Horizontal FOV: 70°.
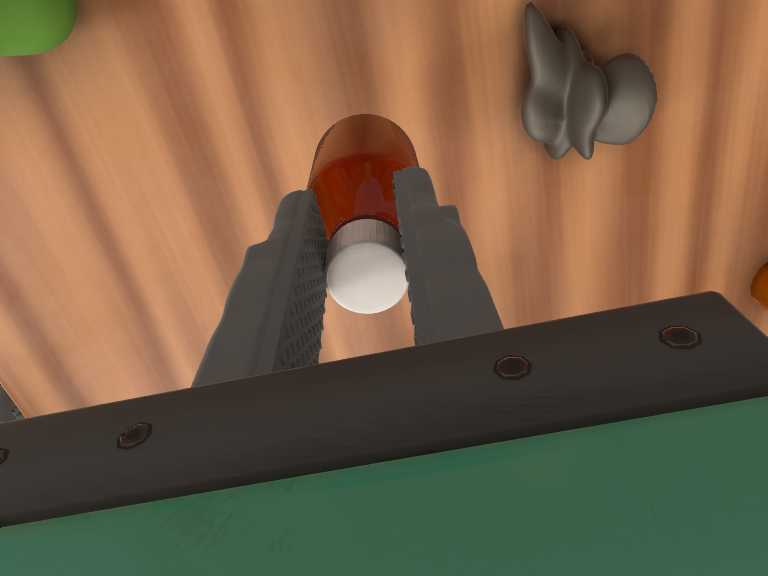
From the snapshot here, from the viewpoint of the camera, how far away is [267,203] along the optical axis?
1.001 feet

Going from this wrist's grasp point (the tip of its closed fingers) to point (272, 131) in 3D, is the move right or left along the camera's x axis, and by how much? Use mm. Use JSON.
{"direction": "left", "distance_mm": 50}

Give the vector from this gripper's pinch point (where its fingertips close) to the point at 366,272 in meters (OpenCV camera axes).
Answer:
(0.003, 0.021, -0.020)

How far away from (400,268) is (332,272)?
2.0 centimetres

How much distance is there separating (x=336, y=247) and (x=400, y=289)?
0.023 metres

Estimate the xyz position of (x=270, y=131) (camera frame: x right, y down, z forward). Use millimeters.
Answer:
(-59, -82, 287)

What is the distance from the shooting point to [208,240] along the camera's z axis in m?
0.311

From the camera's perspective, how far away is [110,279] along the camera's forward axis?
0.314 meters

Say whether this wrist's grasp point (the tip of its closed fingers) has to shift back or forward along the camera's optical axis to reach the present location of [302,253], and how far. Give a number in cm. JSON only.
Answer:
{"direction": "back", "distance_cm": 4.3}

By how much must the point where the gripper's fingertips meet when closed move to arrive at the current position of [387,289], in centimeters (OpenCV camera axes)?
(0.9, 2.6, -1.7)

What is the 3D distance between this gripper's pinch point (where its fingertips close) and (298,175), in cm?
12.8

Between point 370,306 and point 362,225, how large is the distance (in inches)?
0.99

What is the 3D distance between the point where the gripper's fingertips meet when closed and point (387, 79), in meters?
0.128

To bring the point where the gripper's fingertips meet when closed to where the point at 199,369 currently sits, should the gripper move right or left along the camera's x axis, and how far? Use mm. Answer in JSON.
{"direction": "left", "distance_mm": 27}

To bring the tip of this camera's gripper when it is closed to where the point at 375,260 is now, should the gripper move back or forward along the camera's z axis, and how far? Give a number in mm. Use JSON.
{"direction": "back", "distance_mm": 22}

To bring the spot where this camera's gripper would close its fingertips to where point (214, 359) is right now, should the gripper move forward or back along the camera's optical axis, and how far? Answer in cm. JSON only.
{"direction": "back", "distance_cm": 8.0}

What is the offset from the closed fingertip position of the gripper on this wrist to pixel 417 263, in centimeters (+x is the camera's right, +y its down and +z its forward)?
(1.5, 2.0, -6.3)

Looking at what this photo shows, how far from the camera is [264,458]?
6.5cm

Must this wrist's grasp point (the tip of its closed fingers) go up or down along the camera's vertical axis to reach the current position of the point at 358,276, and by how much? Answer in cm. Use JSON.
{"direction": "down", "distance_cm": 2.2}

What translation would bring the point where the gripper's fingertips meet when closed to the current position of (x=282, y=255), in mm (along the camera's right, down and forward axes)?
(-18, 17, -46)
